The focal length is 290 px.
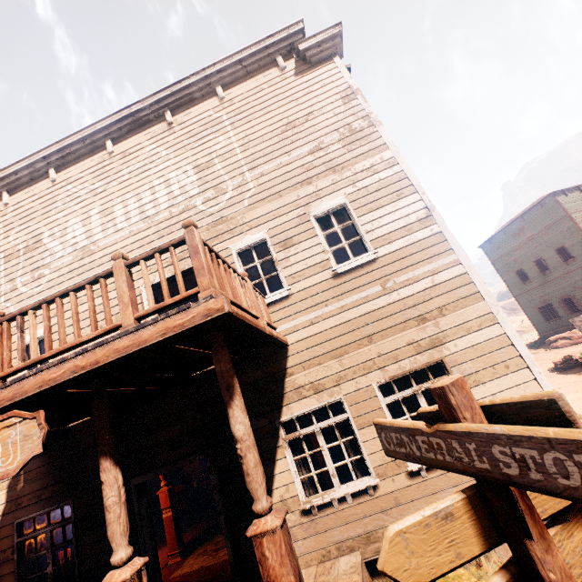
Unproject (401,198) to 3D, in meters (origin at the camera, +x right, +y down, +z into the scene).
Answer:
(2.45, -2.05, 6.46)

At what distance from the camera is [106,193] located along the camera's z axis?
8281mm

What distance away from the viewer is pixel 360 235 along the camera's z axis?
254 inches

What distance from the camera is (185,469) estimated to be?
1391 centimetres

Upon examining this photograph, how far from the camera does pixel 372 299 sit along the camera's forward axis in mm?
5961

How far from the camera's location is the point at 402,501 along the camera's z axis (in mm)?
4926

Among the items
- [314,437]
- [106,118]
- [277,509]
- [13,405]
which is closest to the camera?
[277,509]

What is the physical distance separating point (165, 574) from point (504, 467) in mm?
9064

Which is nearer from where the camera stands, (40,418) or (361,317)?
(40,418)

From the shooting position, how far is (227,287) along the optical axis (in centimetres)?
402

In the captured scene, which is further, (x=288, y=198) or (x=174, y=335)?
(x=288, y=198)

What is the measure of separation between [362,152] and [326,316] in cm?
407

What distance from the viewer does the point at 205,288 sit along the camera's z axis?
3.22 meters

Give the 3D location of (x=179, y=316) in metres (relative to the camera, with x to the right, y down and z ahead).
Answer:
(-1.17, 0.27, 3.06)

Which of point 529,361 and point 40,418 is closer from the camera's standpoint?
point 40,418

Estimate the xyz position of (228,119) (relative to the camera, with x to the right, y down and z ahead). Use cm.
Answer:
(-175, -480, 816)

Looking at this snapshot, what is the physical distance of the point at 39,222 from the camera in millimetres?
8508

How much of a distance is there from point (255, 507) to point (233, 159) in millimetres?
7511

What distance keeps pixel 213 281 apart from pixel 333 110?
21.3 ft

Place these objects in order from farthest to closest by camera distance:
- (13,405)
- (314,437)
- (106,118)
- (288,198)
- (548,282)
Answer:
(548,282), (106,118), (314,437), (288,198), (13,405)

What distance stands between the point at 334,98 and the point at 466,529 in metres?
8.75

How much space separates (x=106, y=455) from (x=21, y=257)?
25.9ft

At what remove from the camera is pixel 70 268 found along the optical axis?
7770 mm
